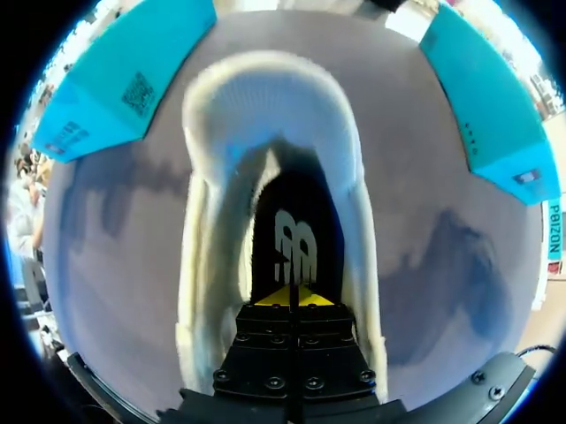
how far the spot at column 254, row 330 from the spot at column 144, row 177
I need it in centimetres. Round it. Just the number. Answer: 19
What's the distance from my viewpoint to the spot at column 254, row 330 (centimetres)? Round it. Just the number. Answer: 7
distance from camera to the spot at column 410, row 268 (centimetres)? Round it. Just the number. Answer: 15
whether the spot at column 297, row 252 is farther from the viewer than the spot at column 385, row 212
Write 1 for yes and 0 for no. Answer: 0
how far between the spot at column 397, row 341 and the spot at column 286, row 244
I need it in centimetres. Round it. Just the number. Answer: 16
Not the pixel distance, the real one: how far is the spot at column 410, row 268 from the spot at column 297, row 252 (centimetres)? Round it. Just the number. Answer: 11
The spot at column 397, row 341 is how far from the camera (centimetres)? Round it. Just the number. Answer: 14
